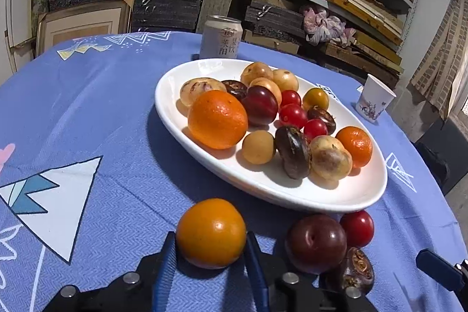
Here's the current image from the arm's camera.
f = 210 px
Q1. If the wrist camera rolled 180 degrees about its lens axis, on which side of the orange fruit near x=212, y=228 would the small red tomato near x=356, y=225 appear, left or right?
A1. left

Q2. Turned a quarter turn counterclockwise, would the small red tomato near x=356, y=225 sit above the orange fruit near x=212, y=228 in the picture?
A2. yes

